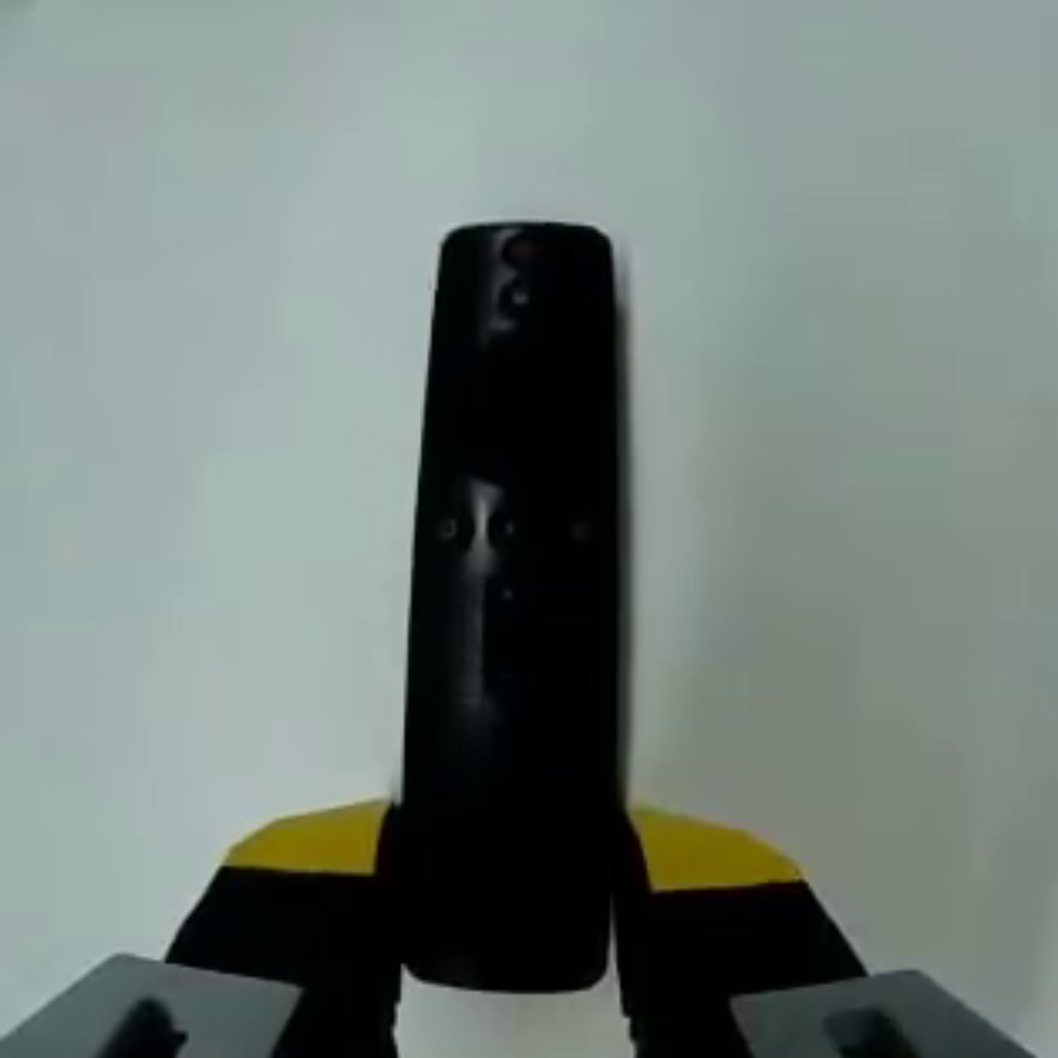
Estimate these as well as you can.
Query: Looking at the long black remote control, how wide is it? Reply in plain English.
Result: Close to 3.5 centimeters.
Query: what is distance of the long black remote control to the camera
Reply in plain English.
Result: About 10.2 centimeters from the camera.
